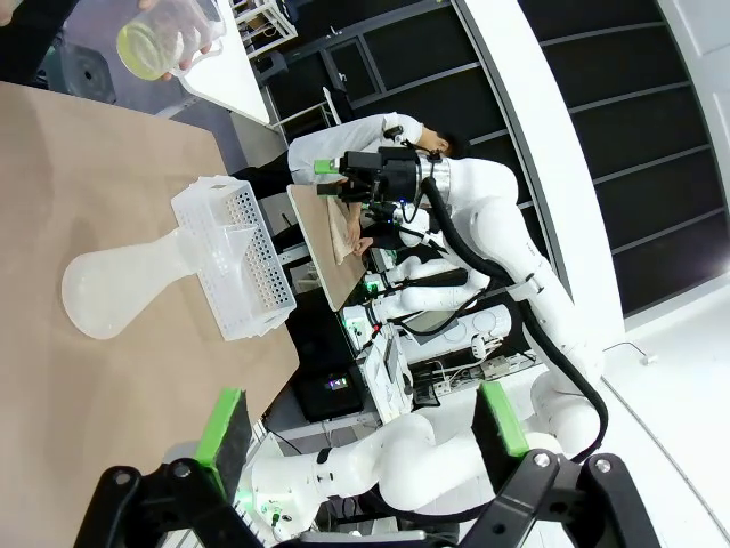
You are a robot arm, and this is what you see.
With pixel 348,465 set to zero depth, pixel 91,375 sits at -38.5 cm.
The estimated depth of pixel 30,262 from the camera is 33.6 cm.
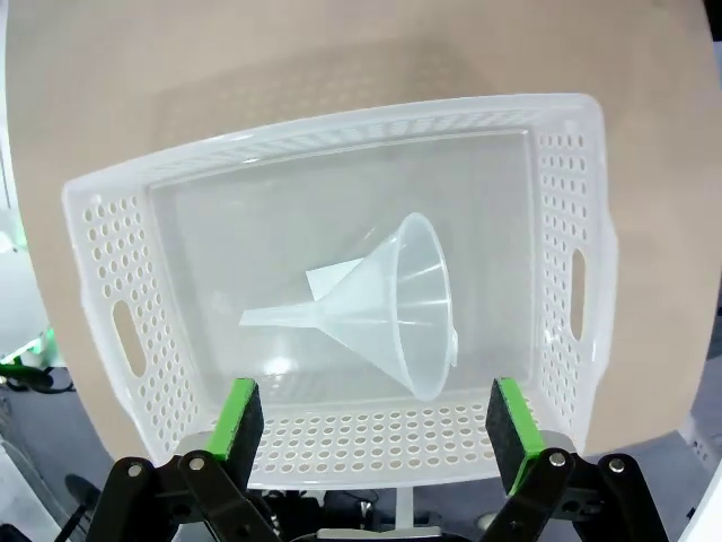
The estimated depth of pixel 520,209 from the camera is 25.3 cm.
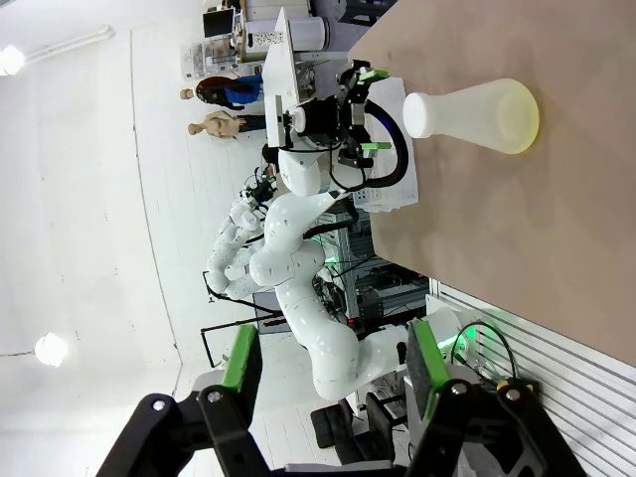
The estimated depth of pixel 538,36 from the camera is 34.1 cm.
